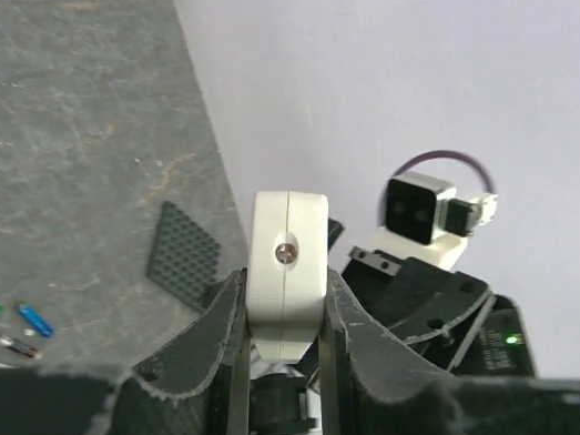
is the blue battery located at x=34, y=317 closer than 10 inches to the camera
no
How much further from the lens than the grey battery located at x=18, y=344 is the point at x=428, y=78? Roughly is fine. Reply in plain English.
From the viewpoint, the point at x=428, y=78 is farther than the grey battery located at x=18, y=344 by approximately 14 inches.
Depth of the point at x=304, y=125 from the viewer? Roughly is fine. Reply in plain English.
The distance from the camera to the point at x=304, y=125 is 35 inches.
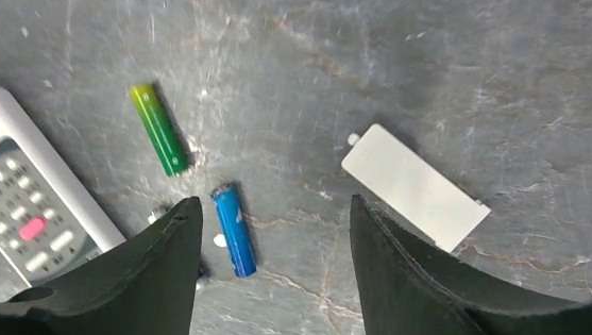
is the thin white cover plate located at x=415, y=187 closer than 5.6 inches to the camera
no
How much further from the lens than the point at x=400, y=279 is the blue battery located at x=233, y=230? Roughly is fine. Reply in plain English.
From the viewpoint, the blue battery located at x=233, y=230 is farther than the point at x=400, y=279 by approximately 5 inches.
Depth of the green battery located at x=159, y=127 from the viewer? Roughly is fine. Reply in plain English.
The distance from the camera to the green battery located at x=159, y=127 is 8 inches.
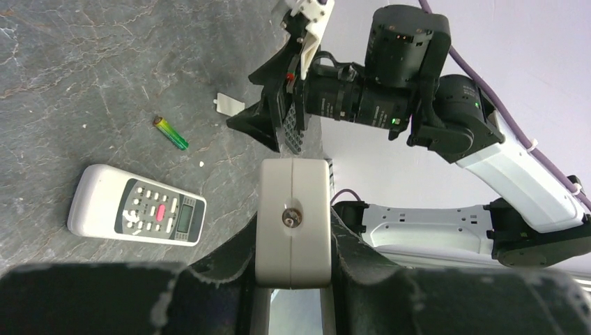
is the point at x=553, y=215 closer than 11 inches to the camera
no
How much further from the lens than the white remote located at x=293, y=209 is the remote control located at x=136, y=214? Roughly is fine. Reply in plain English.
From the viewpoint, the remote control located at x=136, y=214 is farther than the white remote located at x=293, y=209 by approximately 7 inches.
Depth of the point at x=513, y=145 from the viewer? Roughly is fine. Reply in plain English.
The distance from the camera to the point at x=513, y=145 is 13 inches.
